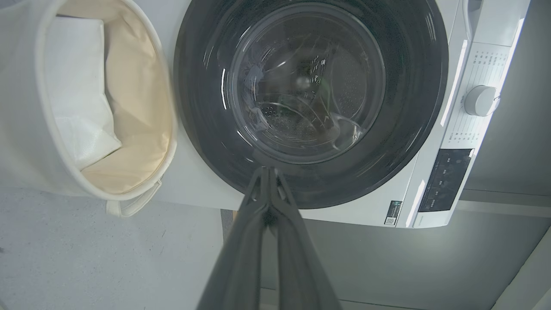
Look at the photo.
the depth at the dark control panel? (in centimetres)
It's 45.0 cm away.
Let's figure out how wide the dial is. (in centimetres)
5.5 cm wide.
